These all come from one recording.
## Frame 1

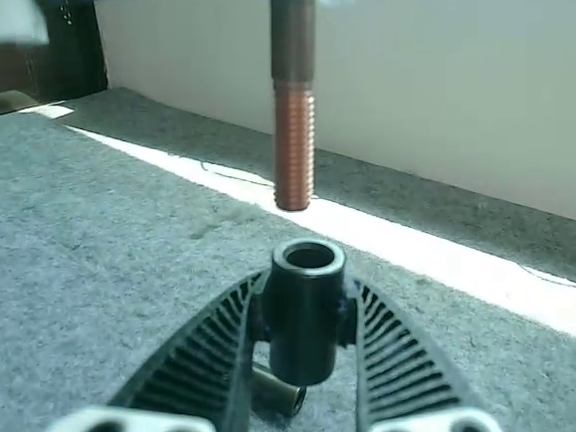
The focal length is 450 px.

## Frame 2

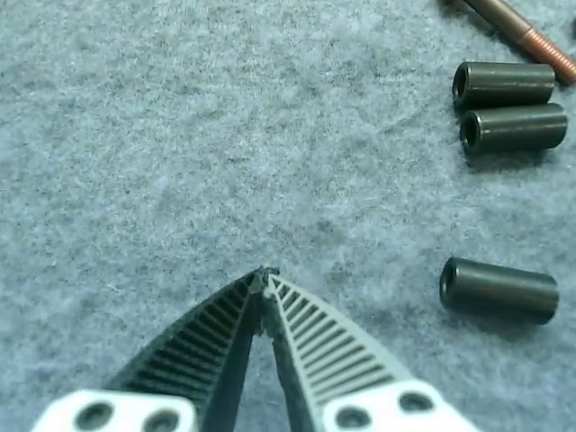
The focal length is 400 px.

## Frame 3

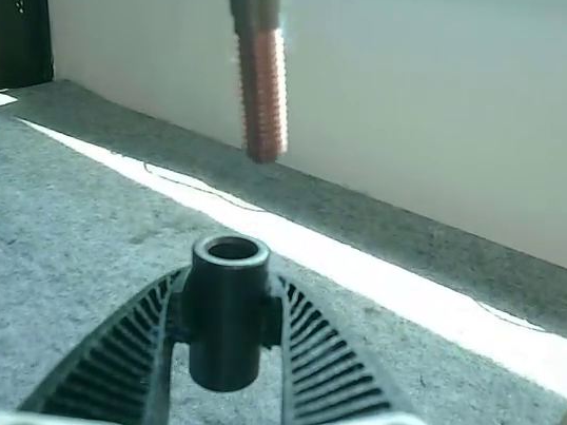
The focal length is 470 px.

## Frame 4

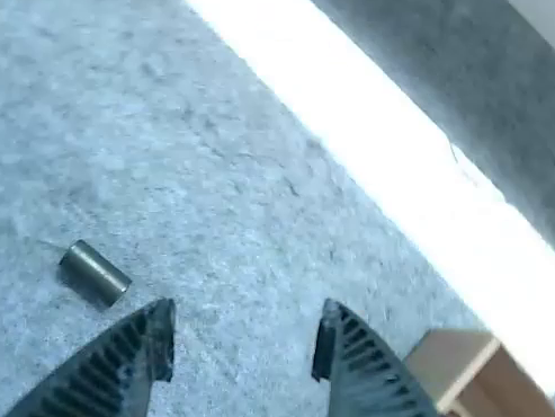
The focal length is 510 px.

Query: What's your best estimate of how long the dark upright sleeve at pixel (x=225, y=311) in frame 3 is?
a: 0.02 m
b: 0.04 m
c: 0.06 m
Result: b: 0.04 m
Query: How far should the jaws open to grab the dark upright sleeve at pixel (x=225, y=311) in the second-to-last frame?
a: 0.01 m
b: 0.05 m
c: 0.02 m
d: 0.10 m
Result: c: 0.02 m
